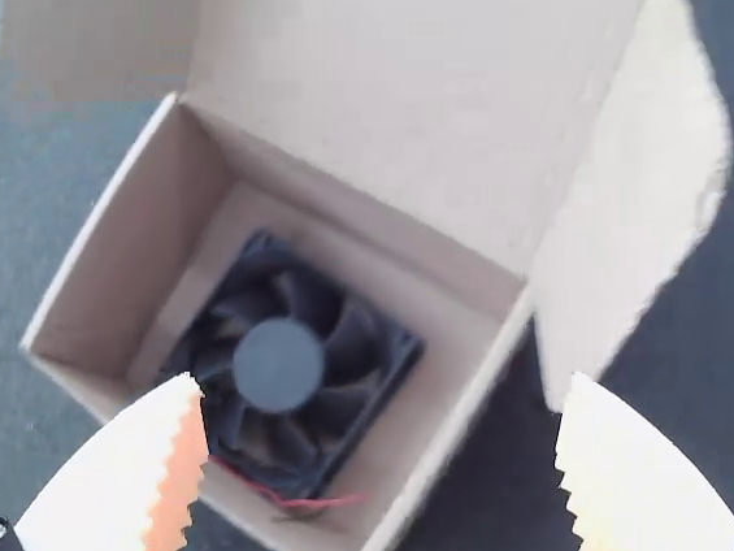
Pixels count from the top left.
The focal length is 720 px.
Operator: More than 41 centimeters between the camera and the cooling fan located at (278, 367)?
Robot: no
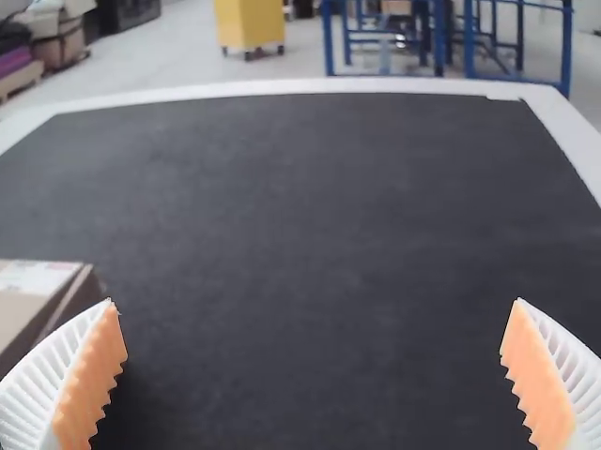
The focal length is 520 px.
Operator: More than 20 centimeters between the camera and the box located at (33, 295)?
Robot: yes
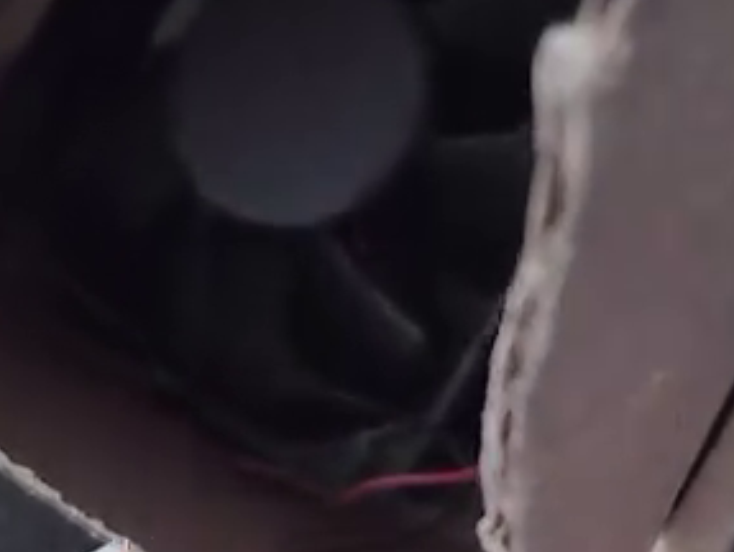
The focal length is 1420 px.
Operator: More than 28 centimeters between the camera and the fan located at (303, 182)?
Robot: no
